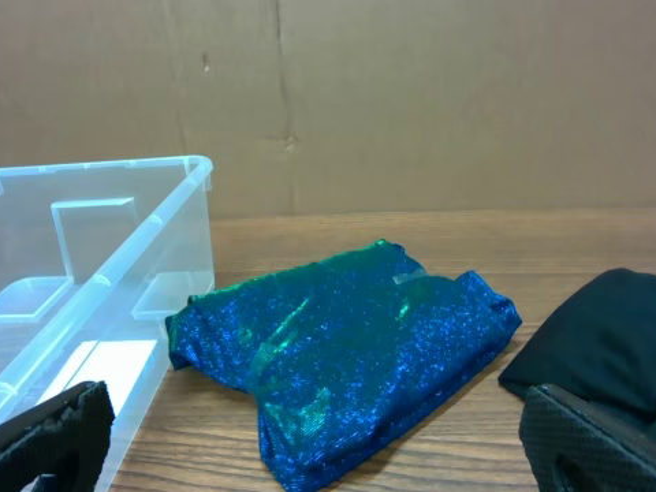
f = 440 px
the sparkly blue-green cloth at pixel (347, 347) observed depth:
323 mm
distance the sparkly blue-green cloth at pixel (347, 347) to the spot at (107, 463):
175 mm
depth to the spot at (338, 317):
353 mm
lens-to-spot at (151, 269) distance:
313 mm
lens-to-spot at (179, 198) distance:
343 mm
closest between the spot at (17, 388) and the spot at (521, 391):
The spot at (17, 388)
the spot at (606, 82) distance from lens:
539 mm
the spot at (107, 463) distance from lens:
278 mm
